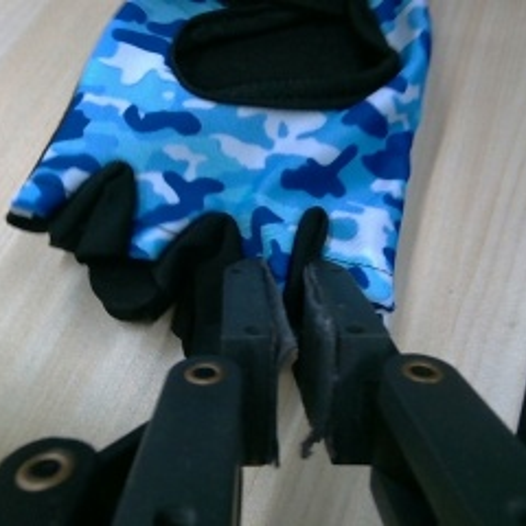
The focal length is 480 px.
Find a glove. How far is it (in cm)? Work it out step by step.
Location: (226, 154)
Edge pixels: (42, 159), (408, 159)
Span in the image = 408 − 42 = 366 px
Real span ≈ 7.4 cm
Depth = focal length × real span / span in the image = 480 × 7.4 / 366 = 9.7 cm
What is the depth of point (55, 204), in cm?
9.3
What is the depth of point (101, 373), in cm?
12.1
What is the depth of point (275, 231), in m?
0.094
